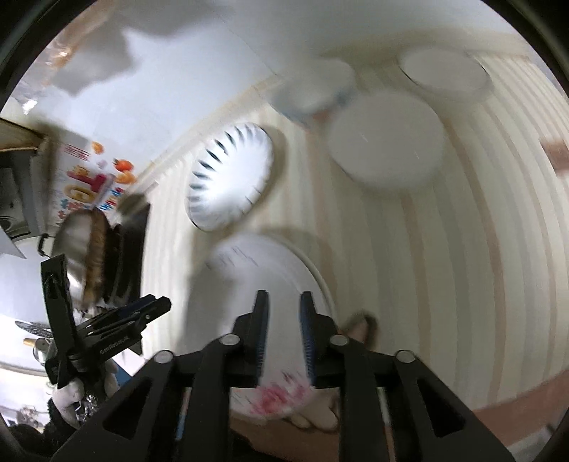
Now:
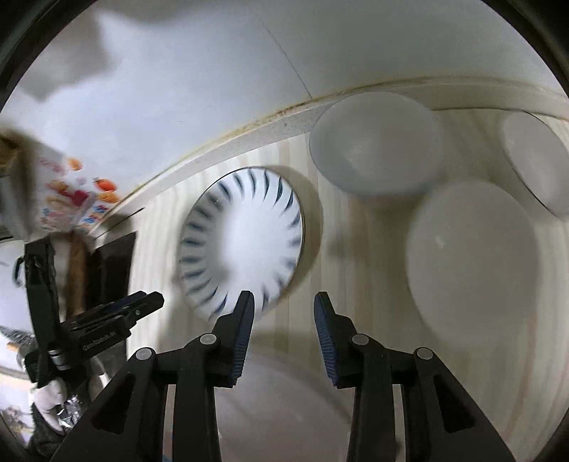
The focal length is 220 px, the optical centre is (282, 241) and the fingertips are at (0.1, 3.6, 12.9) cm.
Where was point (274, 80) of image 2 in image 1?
[246, 65]
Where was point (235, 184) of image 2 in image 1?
[227, 138]
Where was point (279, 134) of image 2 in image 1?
[256, 102]
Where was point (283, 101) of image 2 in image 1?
[254, 79]
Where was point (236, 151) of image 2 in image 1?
[227, 119]
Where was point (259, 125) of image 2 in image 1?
[241, 98]
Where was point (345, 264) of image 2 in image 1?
[303, 171]
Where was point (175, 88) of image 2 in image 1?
[180, 79]
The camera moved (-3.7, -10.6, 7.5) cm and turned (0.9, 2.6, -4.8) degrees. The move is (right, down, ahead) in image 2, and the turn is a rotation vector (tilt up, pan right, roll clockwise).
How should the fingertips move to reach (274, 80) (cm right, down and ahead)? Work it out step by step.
Match in image 1: (246, 65)
Lens distortion: too large to triangulate
Depth by eye ≈ 18.8 cm
Right of the camera ≈ -0.9 cm
Down from the camera ≈ -17.0 cm
From the fingertips = (right, down, depth) − fingertips = (-0.9, -17.0, 18.8) − (0.1, 3.6, 12.9) = (-1.0, -20.6, 5.9) cm
Is that point where the fingertips would close? no
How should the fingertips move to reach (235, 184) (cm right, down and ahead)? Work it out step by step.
Match in image 1: (227, 138)
Lens distortion: too large to triangulate
Depth by eye ≈ 27.1 cm
Right of the camera ≈ -6.0 cm
Down from the camera ≈ -7.2 cm
From the fingertips = (right, down, depth) − fingertips = (-6.0, -7.2, 27.1) − (0.1, 3.6, 12.9) = (-6.1, -10.8, 14.2) cm
Is that point where the fingertips would close? no
